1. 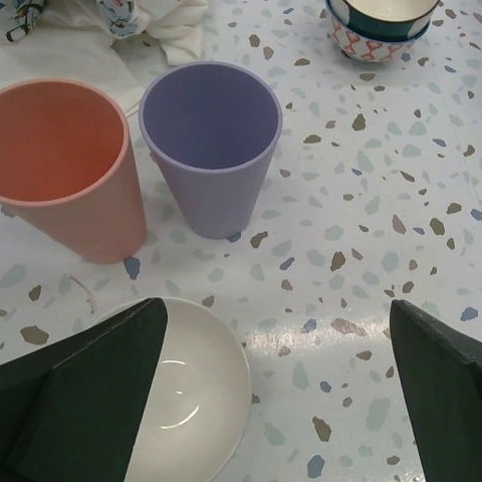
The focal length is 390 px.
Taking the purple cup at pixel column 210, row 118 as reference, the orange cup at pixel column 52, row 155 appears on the left side in the photo.
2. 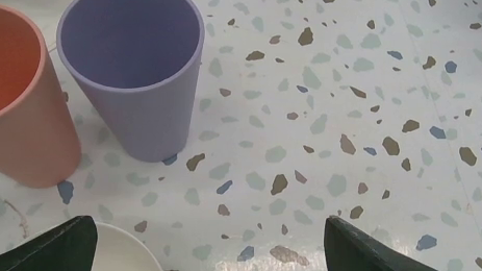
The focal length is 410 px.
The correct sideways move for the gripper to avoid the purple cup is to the right.
